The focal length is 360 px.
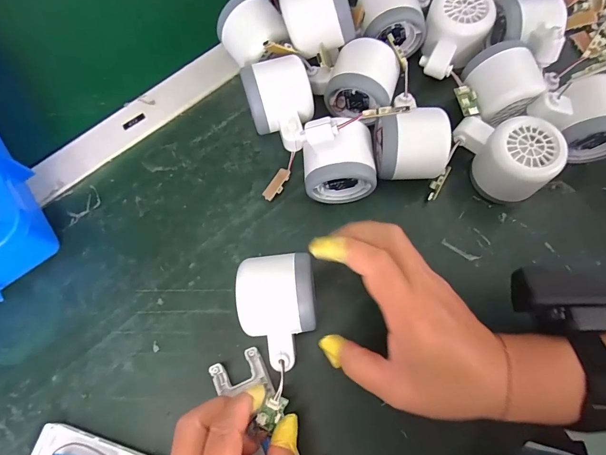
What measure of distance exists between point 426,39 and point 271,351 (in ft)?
1.027

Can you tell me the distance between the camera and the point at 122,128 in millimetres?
358

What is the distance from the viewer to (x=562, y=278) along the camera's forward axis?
288 millimetres

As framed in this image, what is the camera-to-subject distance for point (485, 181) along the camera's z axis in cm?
30.1

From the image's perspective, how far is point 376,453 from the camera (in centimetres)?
26.4

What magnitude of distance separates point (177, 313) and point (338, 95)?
237 mm

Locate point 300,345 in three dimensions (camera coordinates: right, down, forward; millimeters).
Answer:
(-2, 98, 296)

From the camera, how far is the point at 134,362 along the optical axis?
29.5 centimetres

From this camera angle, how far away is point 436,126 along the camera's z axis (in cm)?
27.4

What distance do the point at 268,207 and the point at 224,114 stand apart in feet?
0.361

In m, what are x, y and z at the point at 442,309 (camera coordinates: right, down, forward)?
(0.086, 0.051, 0.218)

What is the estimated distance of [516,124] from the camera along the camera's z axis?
282mm

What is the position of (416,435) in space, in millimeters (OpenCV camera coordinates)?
(86, 156, 264)

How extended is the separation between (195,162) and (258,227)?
9.1 centimetres

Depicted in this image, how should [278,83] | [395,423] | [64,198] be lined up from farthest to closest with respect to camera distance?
[64,198] → [278,83] → [395,423]

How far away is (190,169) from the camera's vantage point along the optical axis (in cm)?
34.5

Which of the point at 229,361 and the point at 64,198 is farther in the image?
the point at 64,198

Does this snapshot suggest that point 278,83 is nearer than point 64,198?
Yes

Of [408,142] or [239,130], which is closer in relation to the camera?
[408,142]

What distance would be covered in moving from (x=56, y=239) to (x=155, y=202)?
0.283 ft

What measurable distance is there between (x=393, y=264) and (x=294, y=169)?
0.148m

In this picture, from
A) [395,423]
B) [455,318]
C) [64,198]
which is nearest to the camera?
[455,318]

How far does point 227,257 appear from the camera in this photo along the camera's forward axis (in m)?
0.316
